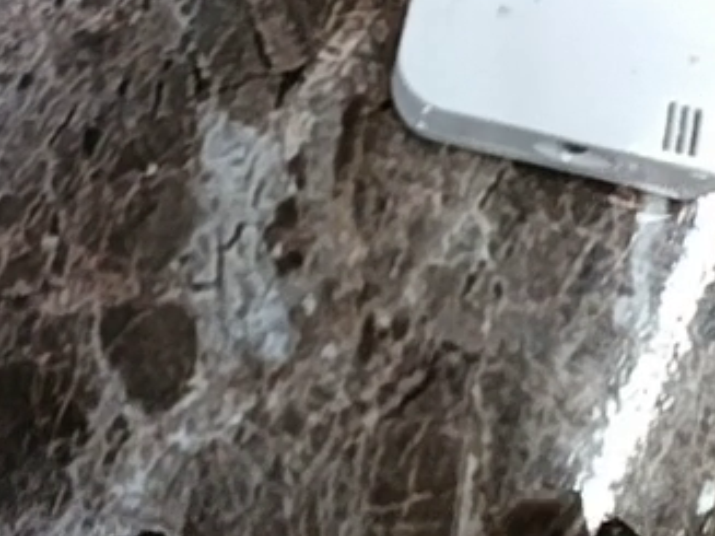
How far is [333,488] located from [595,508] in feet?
0.13

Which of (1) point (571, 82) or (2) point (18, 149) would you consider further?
(2) point (18, 149)

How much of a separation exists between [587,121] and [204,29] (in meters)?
0.06

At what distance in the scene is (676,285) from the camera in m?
0.11

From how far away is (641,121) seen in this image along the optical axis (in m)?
0.09

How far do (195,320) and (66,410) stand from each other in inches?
1.01

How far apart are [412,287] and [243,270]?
25mm

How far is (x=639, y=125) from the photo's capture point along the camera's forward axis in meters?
0.09

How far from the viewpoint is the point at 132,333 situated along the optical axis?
0.11 metres

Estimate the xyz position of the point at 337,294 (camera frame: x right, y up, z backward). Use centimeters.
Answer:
(-0.3, -0.4, -11.1)

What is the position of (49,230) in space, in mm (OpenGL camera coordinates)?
(-49, 5, -114)

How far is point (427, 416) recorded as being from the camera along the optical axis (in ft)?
0.35

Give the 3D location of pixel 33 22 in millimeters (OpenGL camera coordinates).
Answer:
(-57, 42, -118)

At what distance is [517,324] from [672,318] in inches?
0.97

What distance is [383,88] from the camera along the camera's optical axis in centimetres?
11.5

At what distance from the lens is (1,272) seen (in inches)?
4.45

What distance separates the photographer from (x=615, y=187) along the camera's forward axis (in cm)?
11.1

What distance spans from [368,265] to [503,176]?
25mm

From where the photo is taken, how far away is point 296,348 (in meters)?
0.11
